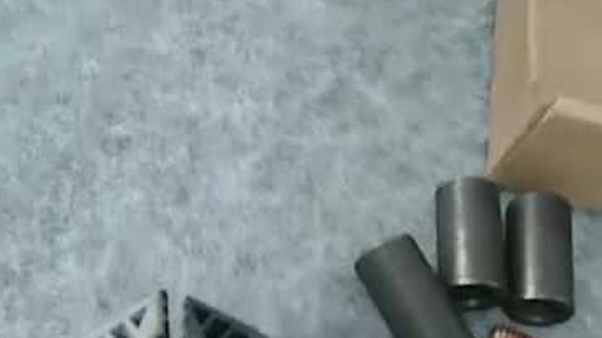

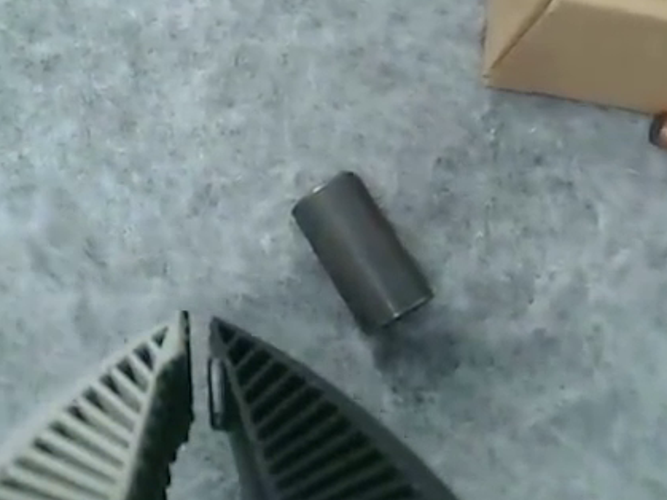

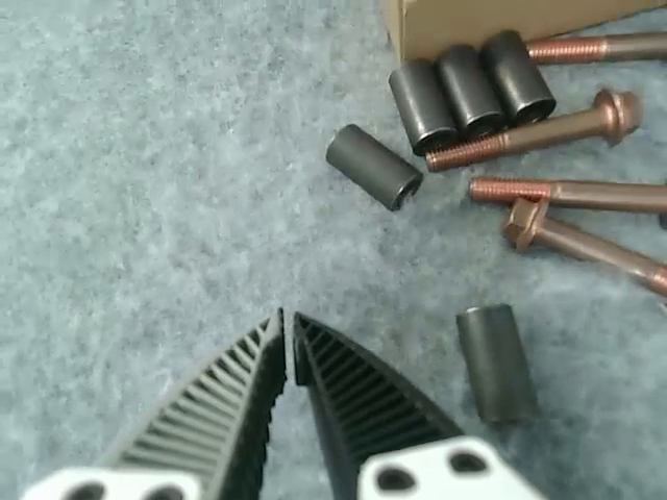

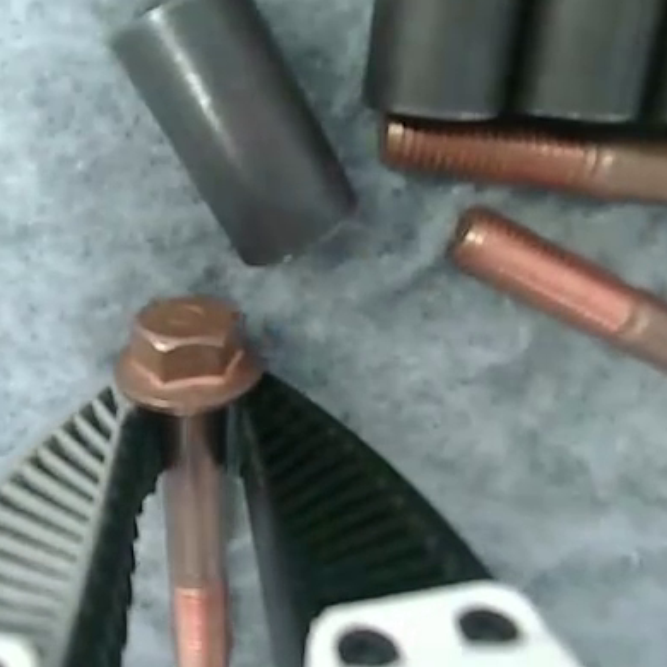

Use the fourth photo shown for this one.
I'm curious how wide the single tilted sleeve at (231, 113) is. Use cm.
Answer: About 1.7 centimetres.
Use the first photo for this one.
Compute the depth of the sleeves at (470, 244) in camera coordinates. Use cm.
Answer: About 18.9 centimetres.
